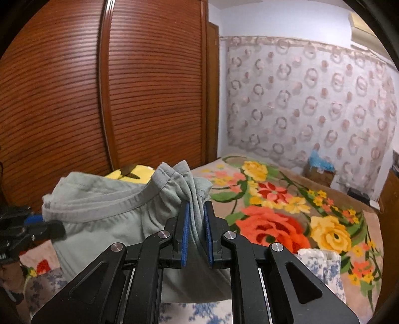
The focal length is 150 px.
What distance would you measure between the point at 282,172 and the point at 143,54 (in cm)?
121.2

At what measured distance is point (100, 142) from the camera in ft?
2.163

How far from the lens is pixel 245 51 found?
146.2 cm

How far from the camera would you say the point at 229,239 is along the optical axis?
0.248 ft

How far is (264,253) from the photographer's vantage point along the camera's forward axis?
0.065m

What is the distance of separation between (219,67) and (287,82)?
0.916m

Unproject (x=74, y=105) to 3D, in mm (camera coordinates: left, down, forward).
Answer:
(545, -272, 497)

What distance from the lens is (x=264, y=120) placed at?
1.677 meters

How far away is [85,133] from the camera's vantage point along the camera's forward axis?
0.587 metres

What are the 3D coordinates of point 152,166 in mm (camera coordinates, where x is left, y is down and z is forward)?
(251, 6, 900)

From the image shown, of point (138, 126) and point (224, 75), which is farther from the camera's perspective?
point (224, 75)

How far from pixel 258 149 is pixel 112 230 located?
197.6 centimetres

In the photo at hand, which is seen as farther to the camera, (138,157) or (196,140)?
(196,140)

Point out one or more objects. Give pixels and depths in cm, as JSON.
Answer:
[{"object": "slatted wooden wardrobe", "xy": [100, 100], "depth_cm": 58.7}, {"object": "floral blanket", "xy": [286, 211], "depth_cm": 71.4}]

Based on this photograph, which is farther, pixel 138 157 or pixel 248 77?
pixel 248 77

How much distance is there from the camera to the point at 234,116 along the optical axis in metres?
1.945

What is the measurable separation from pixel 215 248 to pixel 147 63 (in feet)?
2.817

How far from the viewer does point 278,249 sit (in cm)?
6.2
